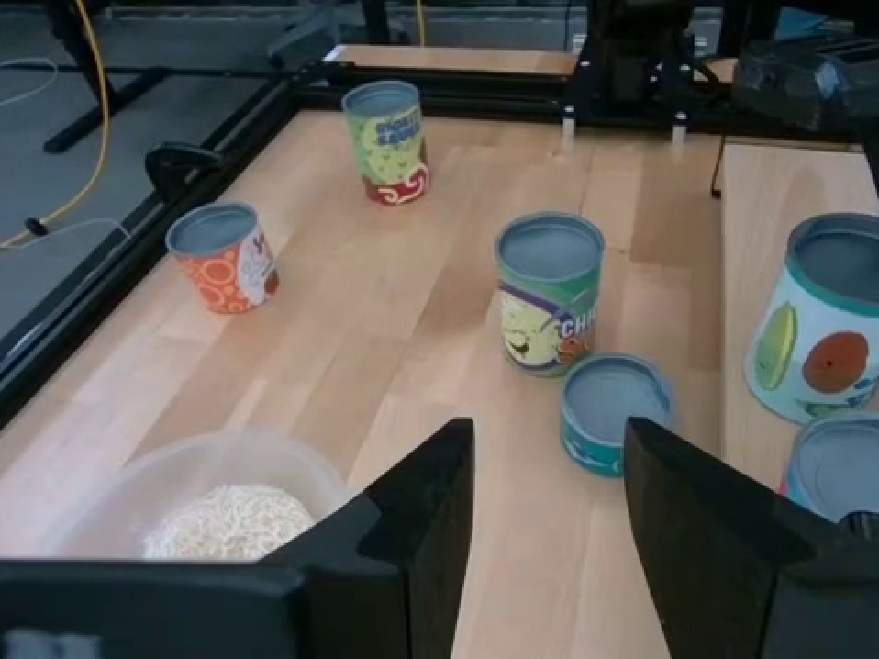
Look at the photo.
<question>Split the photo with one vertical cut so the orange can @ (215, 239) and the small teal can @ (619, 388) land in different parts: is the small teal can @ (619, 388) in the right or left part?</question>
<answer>right</answer>
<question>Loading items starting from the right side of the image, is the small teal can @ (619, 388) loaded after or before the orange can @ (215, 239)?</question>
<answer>before</answer>
